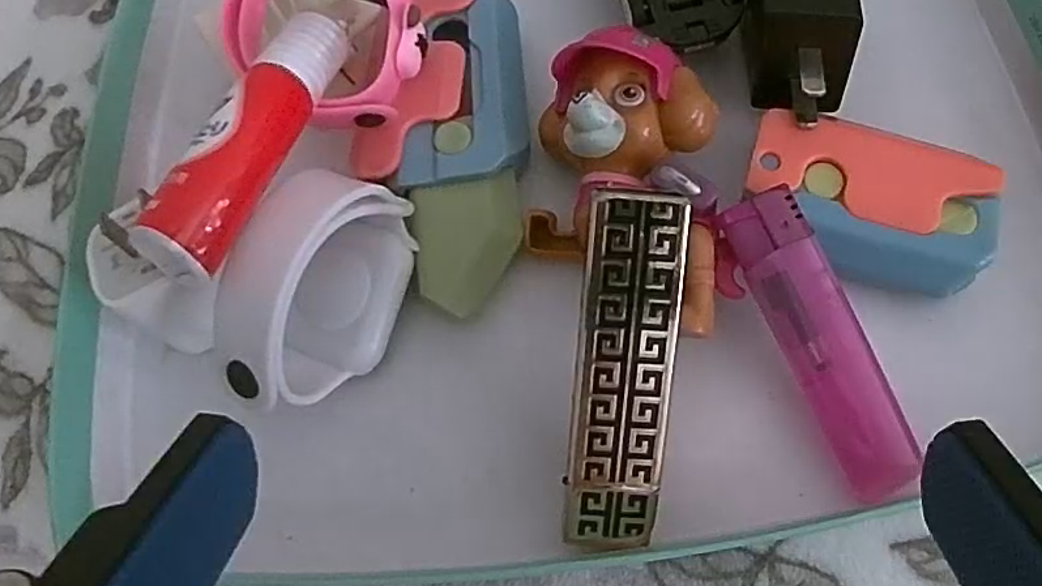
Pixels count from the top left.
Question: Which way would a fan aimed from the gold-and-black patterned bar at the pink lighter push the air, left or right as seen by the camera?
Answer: right

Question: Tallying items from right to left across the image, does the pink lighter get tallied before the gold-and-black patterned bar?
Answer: yes

